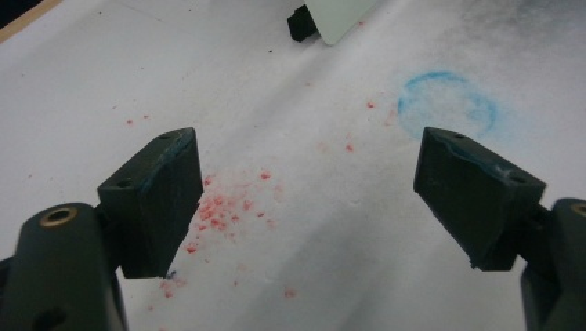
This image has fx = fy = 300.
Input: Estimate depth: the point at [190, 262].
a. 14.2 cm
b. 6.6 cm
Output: a. 14.2 cm
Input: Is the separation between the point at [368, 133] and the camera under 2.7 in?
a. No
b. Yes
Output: a. No
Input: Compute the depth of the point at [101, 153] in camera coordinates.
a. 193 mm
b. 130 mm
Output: a. 193 mm
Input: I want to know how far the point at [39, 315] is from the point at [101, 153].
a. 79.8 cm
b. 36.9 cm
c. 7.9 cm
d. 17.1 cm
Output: d. 17.1 cm
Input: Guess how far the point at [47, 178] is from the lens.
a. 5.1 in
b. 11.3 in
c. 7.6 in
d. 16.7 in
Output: c. 7.6 in
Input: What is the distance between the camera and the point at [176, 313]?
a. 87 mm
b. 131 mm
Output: b. 131 mm
